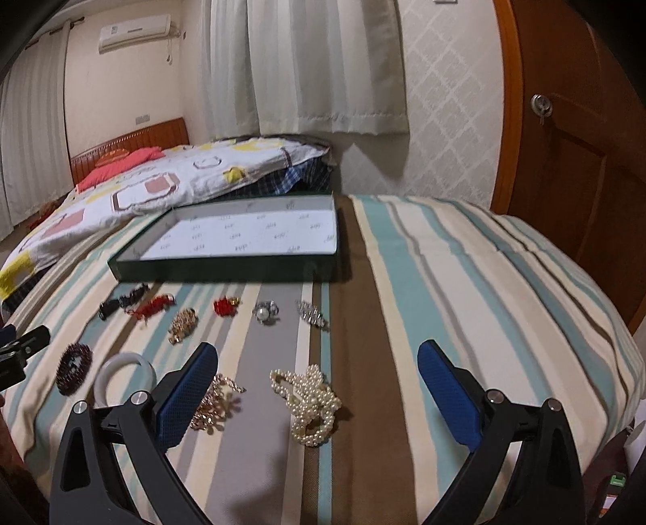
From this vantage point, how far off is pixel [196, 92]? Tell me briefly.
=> Along the camera's viewing axis, pixel [196, 92] is 171.9 centimetres out.
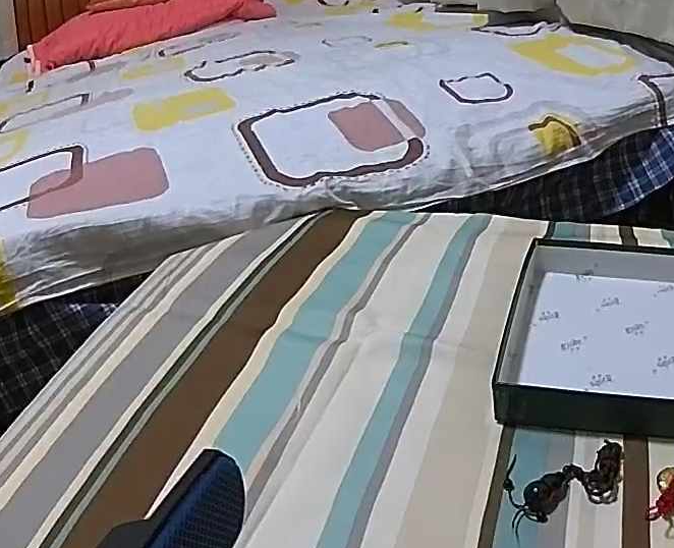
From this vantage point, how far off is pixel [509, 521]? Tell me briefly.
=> Along the camera's viewing axis, pixel [509, 521] is 33.6 centimetres out.
